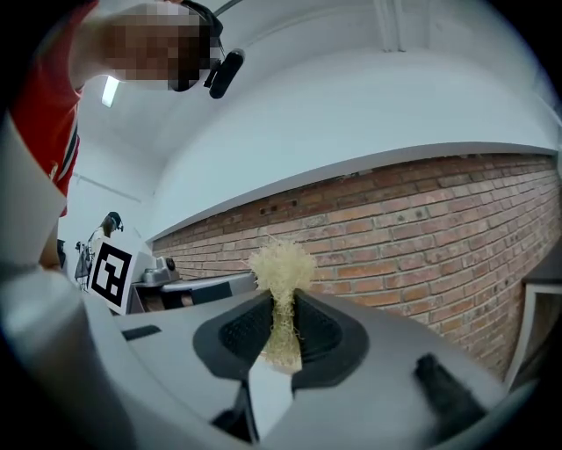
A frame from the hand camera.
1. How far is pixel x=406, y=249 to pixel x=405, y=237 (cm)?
4.5
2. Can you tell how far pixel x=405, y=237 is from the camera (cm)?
41.2
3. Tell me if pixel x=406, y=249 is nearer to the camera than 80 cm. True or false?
True.
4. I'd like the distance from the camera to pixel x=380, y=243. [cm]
45.3
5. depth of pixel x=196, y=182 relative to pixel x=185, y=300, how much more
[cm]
86.6
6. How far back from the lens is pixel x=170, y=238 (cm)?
130.1
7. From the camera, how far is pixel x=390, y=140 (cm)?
38.5
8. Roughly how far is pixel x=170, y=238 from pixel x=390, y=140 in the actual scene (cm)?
205.2
